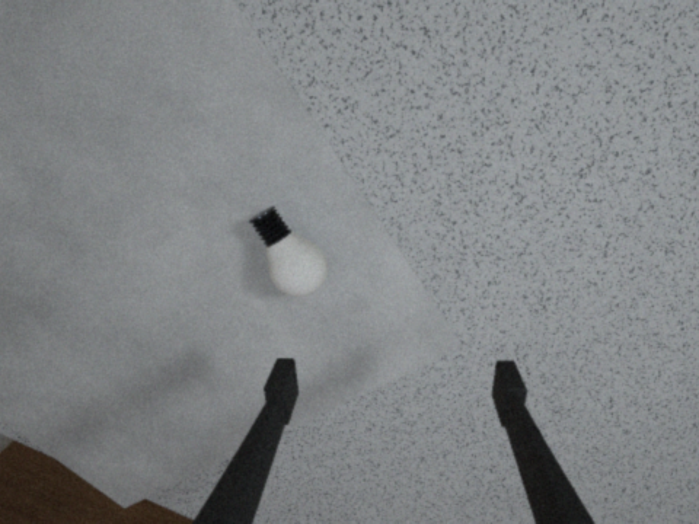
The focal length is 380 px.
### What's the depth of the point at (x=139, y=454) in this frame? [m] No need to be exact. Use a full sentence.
The picture puts the point at (x=139, y=454) at a depth of 0.28 metres.

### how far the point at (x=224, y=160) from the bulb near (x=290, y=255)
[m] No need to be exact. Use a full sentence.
The point at (x=224, y=160) and the bulb near (x=290, y=255) sit about 0.05 metres from each other.

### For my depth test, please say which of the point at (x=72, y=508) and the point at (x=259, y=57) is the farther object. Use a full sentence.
Comparing the point at (x=259, y=57) and the point at (x=72, y=508), the more distant object is the point at (x=72, y=508).

